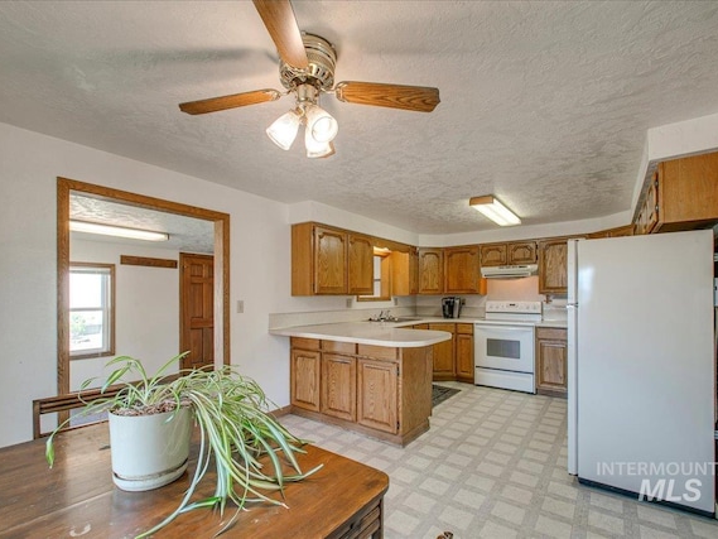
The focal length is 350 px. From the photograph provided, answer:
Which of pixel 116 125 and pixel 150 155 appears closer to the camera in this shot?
pixel 116 125

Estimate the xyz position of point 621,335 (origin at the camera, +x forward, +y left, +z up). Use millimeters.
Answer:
(2299, -1680, -423)

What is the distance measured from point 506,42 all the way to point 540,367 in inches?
165

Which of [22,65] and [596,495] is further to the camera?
[596,495]

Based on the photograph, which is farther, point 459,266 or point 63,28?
point 459,266

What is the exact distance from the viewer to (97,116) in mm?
1871

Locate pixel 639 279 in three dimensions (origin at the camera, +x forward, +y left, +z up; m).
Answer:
(2.26, -1.76, -0.06)

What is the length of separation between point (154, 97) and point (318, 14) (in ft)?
3.29

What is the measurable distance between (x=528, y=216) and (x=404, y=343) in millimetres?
2667

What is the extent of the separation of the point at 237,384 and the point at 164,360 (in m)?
5.34

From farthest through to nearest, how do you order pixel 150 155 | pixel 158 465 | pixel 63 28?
pixel 150 155 > pixel 63 28 > pixel 158 465

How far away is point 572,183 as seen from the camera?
309 centimetres

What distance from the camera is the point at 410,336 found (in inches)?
124

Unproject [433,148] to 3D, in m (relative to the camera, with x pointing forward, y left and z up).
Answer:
(2.34, -0.49, 0.80)

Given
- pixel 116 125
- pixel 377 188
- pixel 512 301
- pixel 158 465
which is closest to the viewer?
pixel 158 465

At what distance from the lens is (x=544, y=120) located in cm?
197

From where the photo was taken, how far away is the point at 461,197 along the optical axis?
356 cm

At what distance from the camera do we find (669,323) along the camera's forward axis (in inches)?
85.4

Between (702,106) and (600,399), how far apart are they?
177 cm

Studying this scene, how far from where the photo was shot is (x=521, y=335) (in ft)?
15.1

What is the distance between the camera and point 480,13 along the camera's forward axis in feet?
3.94

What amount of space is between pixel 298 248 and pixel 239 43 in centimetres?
254

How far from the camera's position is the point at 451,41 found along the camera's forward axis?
52.3 inches
